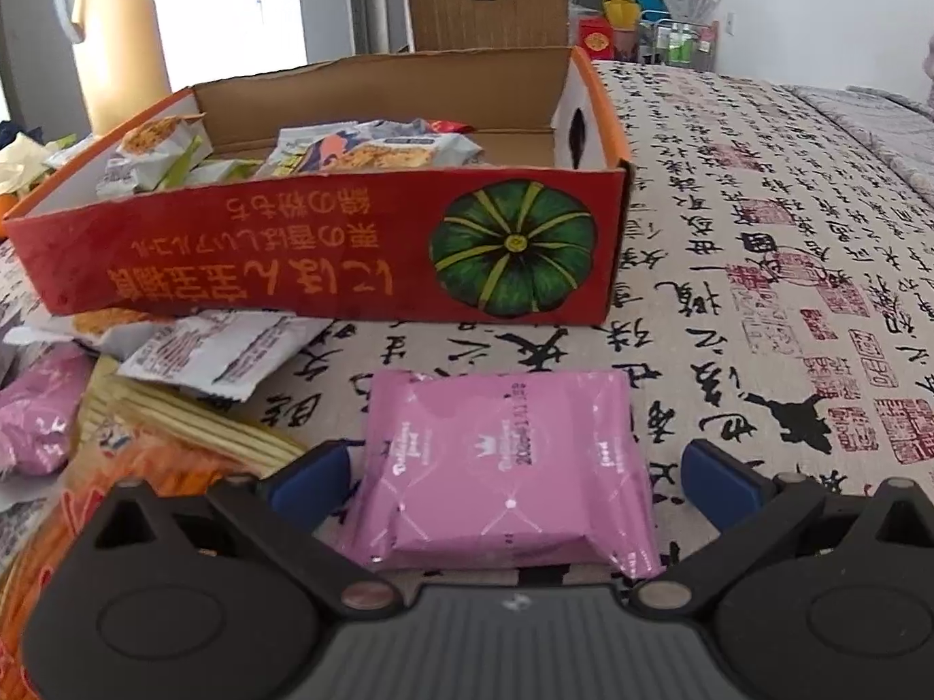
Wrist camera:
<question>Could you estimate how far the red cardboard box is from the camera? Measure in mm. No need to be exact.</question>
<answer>~184 mm</answer>
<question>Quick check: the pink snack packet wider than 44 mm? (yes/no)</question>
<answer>yes</answer>
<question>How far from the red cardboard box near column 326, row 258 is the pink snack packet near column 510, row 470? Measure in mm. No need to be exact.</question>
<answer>~113 mm</answer>
